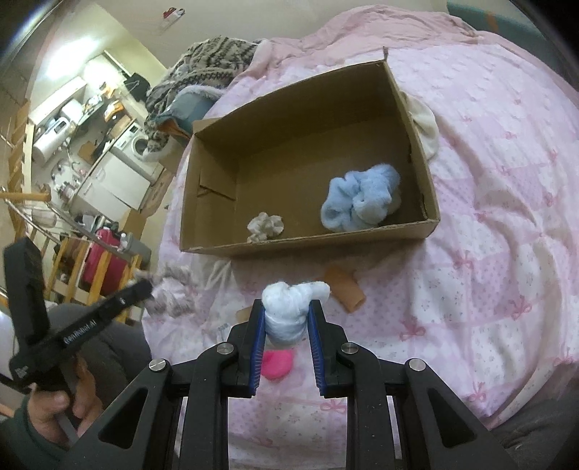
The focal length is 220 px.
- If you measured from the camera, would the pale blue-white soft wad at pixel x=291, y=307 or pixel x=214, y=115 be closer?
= pale blue-white soft wad at pixel x=291, y=307
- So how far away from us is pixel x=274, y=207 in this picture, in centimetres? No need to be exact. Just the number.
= 32
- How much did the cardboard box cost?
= I can't tell the box's price from the photo.
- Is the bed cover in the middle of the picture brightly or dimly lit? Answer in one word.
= Brightly
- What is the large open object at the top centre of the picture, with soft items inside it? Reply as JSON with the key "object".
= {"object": "cardboard box"}
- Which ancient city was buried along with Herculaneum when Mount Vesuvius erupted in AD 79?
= Pompeii was buried along with Herculaneum in that eruption.
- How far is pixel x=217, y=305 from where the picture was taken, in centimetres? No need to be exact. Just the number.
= 30
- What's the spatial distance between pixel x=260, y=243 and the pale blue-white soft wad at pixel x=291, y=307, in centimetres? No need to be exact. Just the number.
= 10
